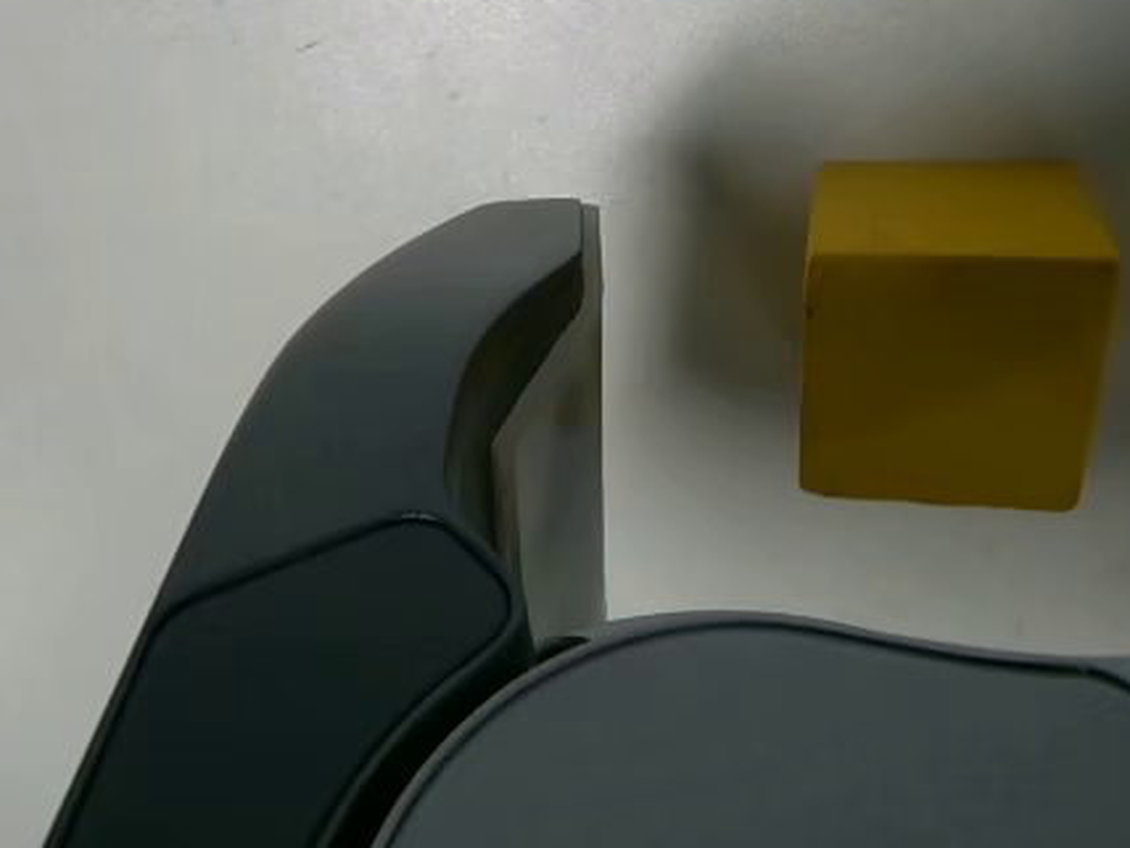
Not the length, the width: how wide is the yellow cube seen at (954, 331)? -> 41 mm.
